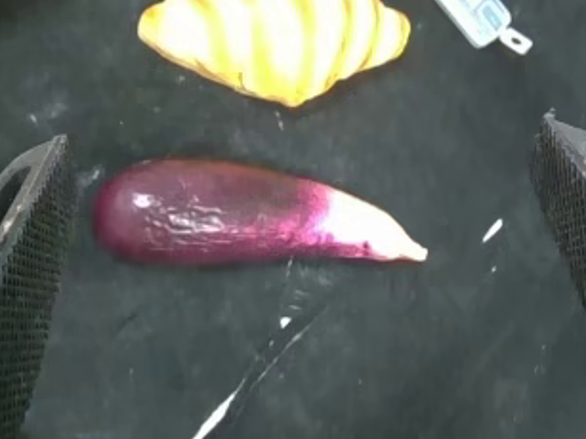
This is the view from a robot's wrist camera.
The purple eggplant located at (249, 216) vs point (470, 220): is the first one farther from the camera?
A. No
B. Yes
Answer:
A. No
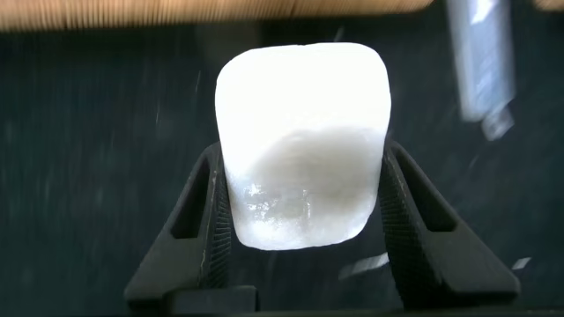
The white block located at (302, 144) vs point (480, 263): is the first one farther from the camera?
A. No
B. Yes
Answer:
B. Yes
